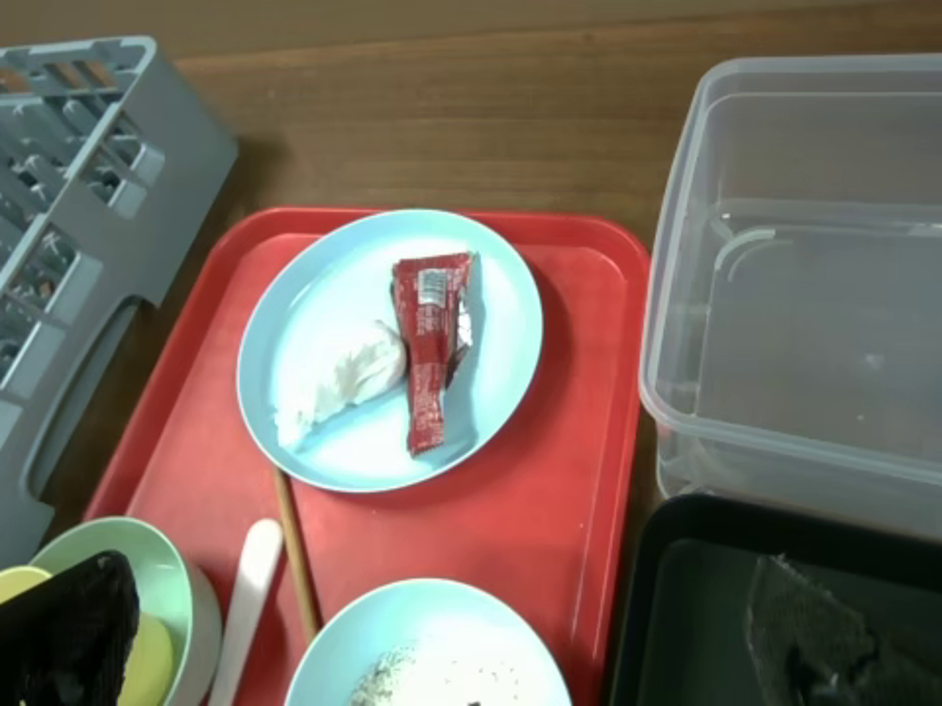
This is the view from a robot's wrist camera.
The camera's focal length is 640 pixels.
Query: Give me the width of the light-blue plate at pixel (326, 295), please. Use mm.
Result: 184
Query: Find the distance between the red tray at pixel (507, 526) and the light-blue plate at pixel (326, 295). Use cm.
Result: 19.0
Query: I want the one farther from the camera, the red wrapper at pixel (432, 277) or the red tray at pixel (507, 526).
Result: red wrapper
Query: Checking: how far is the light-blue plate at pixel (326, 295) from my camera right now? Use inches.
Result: 16.3
